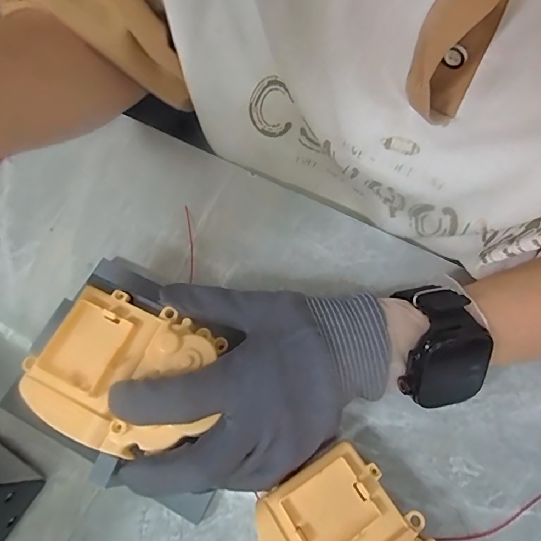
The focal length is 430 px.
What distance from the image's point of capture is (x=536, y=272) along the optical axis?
240 millimetres

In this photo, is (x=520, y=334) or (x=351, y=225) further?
(x=351, y=225)

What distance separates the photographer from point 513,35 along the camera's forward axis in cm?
17.4

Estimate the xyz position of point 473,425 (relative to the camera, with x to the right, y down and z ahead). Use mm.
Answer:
(120, 92, 254)

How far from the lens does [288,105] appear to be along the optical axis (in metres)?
0.292

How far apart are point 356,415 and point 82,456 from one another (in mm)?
165

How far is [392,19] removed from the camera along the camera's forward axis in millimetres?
192

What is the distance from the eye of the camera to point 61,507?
24.4 centimetres

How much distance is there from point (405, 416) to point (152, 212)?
22.1 cm

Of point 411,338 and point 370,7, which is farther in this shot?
point 411,338

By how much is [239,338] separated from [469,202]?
14.5cm

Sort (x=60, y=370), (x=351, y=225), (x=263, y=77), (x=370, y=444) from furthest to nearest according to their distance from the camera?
(x=351, y=225), (x=263, y=77), (x=370, y=444), (x=60, y=370)

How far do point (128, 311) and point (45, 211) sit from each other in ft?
0.480

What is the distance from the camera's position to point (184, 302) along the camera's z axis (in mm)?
229

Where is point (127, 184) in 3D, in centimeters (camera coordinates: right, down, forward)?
(-10.9, -6.5, 32.7)

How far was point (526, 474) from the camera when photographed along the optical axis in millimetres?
243

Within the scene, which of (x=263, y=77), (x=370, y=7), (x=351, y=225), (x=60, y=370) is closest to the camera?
(x=370, y=7)

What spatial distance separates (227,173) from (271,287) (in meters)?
0.100

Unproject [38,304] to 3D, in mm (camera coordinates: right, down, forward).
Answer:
(-158, 23, 292)

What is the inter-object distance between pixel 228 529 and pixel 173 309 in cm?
12.5

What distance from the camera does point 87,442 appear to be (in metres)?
0.205

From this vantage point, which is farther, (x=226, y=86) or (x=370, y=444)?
(x=226, y=86)

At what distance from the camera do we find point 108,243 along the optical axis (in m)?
0.308
